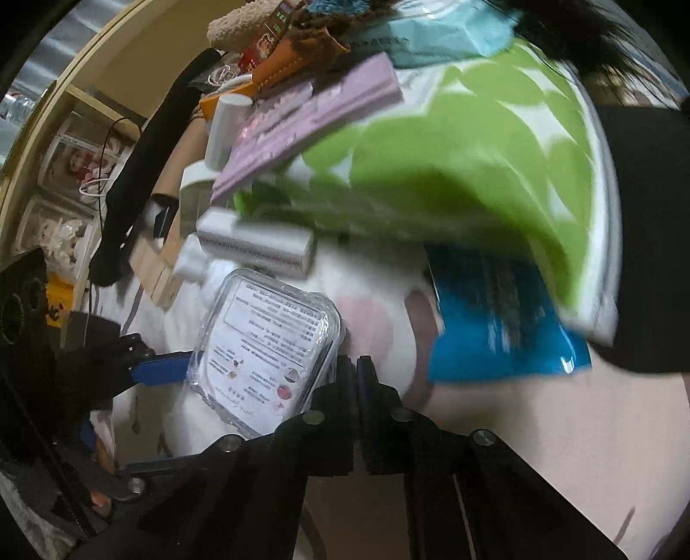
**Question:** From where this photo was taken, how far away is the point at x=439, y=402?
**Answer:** 3.7 inches.

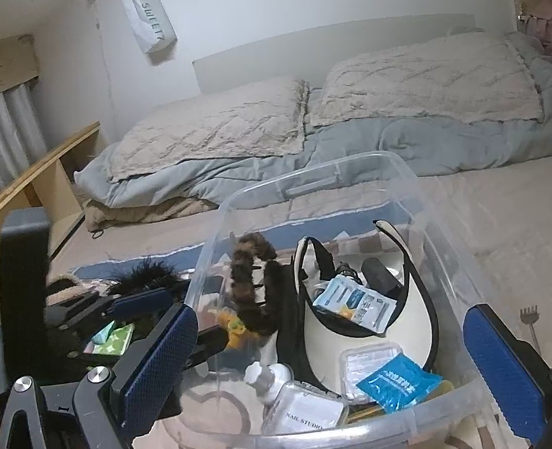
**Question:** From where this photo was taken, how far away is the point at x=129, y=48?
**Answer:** 43.7 inches.

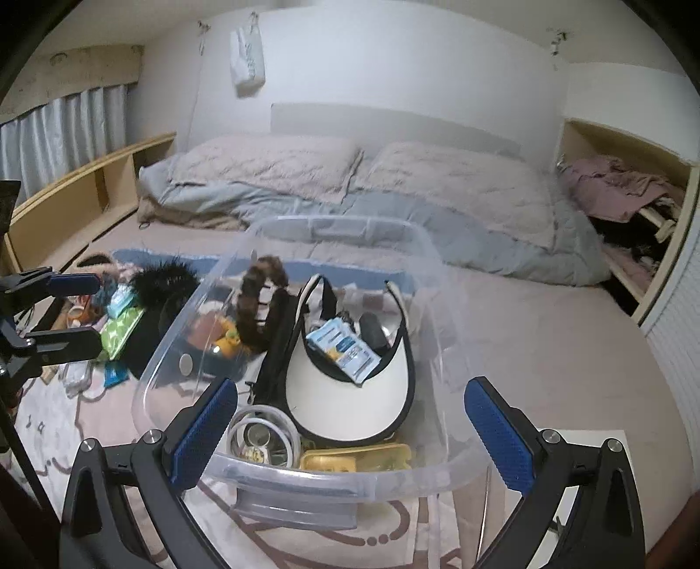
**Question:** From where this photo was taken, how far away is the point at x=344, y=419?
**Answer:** 12.1 inches.

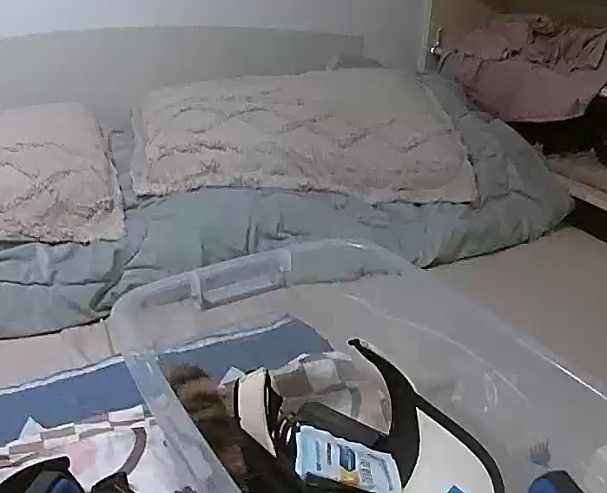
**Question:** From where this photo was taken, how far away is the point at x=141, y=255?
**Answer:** 30.9 inches.

